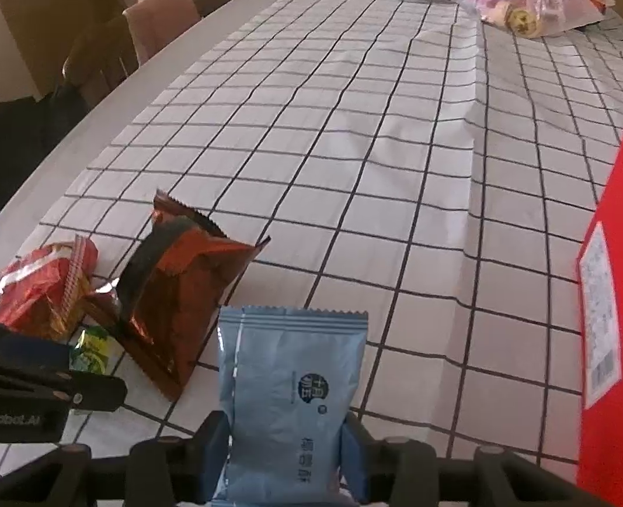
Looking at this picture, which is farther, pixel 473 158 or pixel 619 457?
pixel 473 158

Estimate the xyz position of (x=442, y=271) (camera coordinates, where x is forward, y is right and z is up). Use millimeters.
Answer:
(253, 78, -9)

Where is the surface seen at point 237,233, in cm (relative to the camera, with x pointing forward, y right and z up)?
(29.4, -5.0, 1.4)

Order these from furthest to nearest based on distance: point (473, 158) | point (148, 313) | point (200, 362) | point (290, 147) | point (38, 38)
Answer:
1. point (38, 38)
2. point (290, 147)
3. point (473, 158)
4. point (200, 362)
5. point (148, 313)

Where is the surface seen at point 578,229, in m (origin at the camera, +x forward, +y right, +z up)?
(0.268, 0.189, 0.024)

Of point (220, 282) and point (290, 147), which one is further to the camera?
point (290, 147)

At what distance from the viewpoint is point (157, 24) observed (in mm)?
785

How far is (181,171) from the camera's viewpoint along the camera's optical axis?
0.356 m

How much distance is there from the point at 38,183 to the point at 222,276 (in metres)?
0.293

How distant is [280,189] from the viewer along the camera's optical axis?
32.1 centimetres

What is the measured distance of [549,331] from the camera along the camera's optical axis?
21.8 cm

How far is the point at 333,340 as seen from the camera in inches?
5.52

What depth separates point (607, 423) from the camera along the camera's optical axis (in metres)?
0.150

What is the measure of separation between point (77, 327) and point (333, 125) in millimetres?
263

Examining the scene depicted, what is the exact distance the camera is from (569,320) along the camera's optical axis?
221 mm

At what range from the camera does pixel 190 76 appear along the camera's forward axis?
1.631 feet

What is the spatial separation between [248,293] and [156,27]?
783 millimetres

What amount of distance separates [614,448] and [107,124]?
528 mm

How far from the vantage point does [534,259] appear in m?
0.254

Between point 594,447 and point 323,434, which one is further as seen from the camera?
point 594,447

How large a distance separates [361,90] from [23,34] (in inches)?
85.45

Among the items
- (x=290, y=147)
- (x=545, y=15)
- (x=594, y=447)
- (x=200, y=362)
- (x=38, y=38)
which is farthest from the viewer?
(x=38, y=38)

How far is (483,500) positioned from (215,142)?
36.2cm
